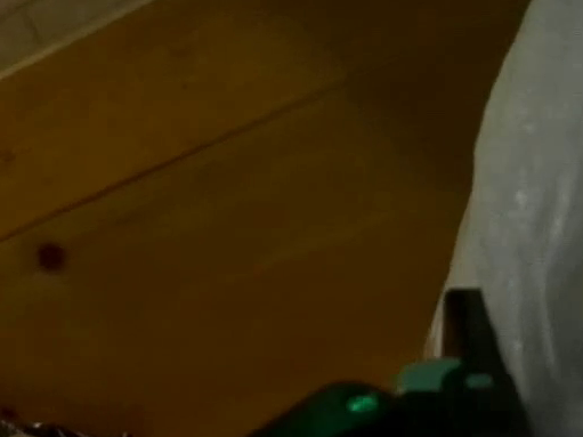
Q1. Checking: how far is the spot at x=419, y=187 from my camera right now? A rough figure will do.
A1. Depth: 45 cm.

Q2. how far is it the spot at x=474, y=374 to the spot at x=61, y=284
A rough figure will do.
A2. It comes to 43 cm.

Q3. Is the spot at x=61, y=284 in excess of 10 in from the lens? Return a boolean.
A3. true

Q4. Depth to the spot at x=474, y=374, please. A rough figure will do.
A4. Close to 13 cm.

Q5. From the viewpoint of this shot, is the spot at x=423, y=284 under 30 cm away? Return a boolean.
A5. false

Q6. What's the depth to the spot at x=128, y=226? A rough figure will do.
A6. 50 cm.

